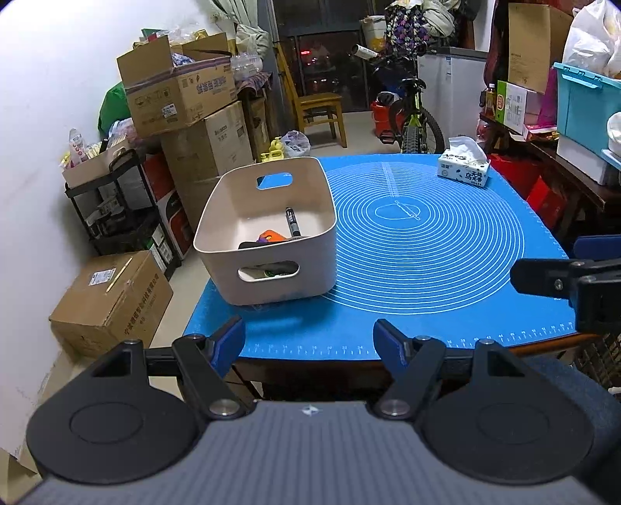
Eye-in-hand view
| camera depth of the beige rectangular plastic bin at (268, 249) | 13.8 inches |
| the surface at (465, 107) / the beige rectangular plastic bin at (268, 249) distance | 64.7 inches |
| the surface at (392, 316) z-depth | 15.2 inches |
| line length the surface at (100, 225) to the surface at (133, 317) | 18.6 inches |
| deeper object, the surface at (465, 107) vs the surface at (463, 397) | the surface at (465, 107) |
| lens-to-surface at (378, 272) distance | 18.0 inches |
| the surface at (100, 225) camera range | 39.7 inches |
